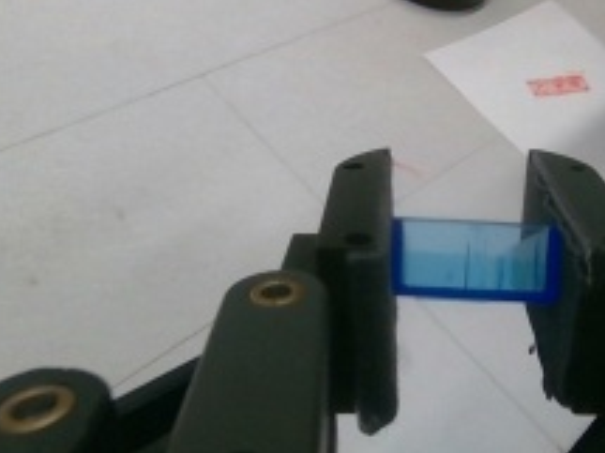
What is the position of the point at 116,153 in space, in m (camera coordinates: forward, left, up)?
(0.232, 0.063, 0.025)

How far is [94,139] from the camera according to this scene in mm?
233

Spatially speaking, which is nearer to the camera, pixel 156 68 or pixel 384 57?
pixel 156 68

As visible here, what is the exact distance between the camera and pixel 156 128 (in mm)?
241

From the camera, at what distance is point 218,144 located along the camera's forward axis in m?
0.24

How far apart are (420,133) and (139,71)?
0.375ft

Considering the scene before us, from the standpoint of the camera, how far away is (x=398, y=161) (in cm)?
25.0

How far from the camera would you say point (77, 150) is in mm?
230

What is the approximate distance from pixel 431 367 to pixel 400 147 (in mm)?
97

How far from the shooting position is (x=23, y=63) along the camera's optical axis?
24.9cm

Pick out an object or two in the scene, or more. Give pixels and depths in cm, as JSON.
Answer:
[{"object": "red rectangular imprint", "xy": [555, 85], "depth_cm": 29.4}, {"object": "small blue cap", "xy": [476, 260], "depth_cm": 9.3}]

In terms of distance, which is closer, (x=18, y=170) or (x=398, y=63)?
(x=18, y=170)

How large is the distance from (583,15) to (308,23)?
167 millimetres

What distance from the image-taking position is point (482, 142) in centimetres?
26.4

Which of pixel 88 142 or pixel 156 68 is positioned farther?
pixel 156 68

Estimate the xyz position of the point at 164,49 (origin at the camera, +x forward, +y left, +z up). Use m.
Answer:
(0.266, 0.054, 0.071)

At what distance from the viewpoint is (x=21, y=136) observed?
23.0cm

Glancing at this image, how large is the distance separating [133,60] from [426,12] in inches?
5.69
